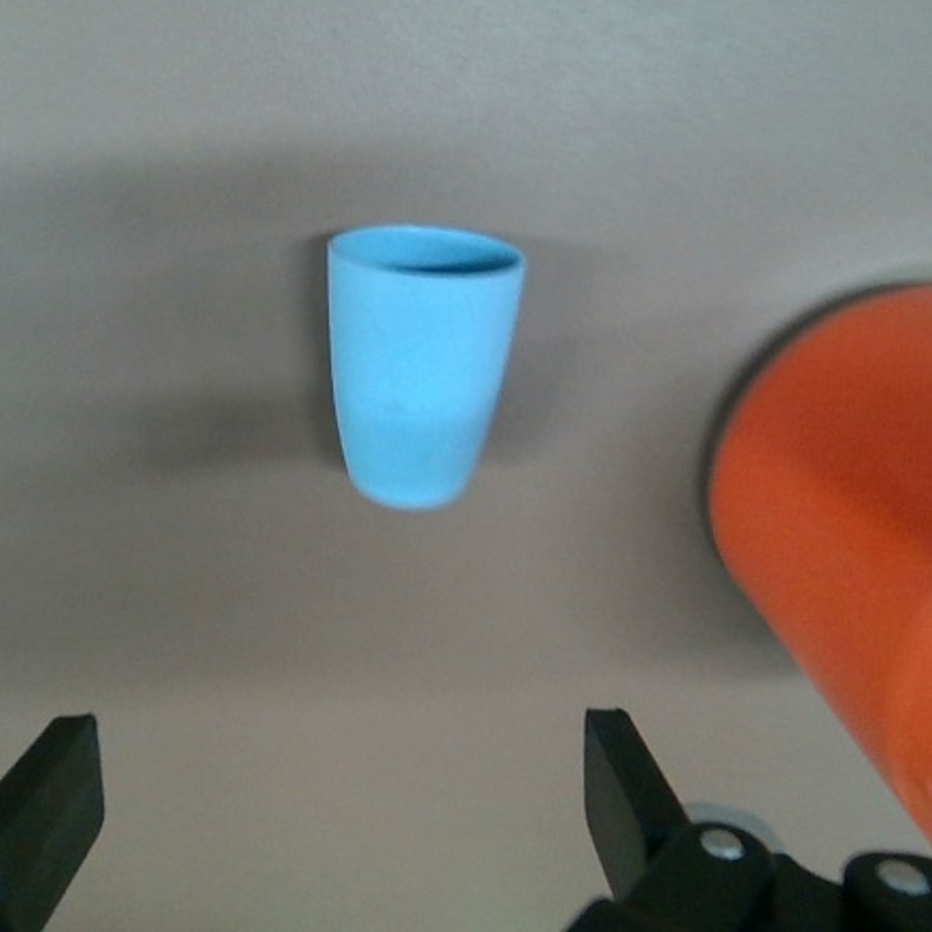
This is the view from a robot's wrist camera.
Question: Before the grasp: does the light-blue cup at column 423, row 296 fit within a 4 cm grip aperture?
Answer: no

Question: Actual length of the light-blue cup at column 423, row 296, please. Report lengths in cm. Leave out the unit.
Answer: 11.9

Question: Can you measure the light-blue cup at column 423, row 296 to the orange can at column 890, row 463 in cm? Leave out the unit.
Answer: 16.9

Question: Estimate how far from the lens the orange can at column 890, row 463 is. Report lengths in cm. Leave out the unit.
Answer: 27.5

